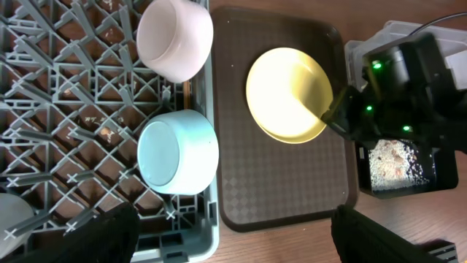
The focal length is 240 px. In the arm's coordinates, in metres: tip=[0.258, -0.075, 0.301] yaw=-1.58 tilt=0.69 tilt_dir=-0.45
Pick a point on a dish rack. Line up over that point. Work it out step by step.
Dish rack: at (83, 95)
Spot straight below the gripper: (178, 183)
Gap right in the image ≈ -0.122 m
Gap up in the image ≈ 0.110 m
Image right, in the arm's axes = (cos(yaw), sin(yaw)) = (cos(-1.58), sin(-1.58)) = (-0.009, -1.000)
Image up, in the arm's axes = (-sin(yaw), cos(yaw)) = (1.000, -0.009)
Move = gap right × image right + gap up × image up = -0.122 × (-0.009, -1.000) + 0.110 × (1.000, -0.009) = (0.111, 0.121) m
Target = tip + move = (0.258, -0.075) + (0.111, 0.121) = (0.369, 0.046) m
Length of the move = √(0.111² + 0.121²) = 0.164 m
Lined up before moving (within 0.02 m)? 0.164 ≥ 0.02, so no
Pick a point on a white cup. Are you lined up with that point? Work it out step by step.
White cup: at (176, 31)
Spot straight below the gripper: (178, 183)
Gap right in the image ≈ -0.014 m
Gap up in the image ≈ 0.184 m
Image right, in the arm's axes = (cos(yaw), sin(yaw)) = (cos(-1.58), sin(-1.58)) = (-0.009, -1.000)
Image up, in the arm's axes = (-sin(yaw), cos(yaw)) = (1.000, -0.009)
Move = gap right × image right + gap up × image up = -0.014 × (-0.009, -1.000) + 0.184 × (1.000, -0.009) = (0.184, 0.012) m
Target = tip + move = (0.258, -0.075) + (0.184, 0.012) = (0.442, -0.063) m
Length of the move = √(0.184² + 0.012²) = 0.184 m
Lined up (within 0.02 m)? 0.184 ≥ 0.02, so no
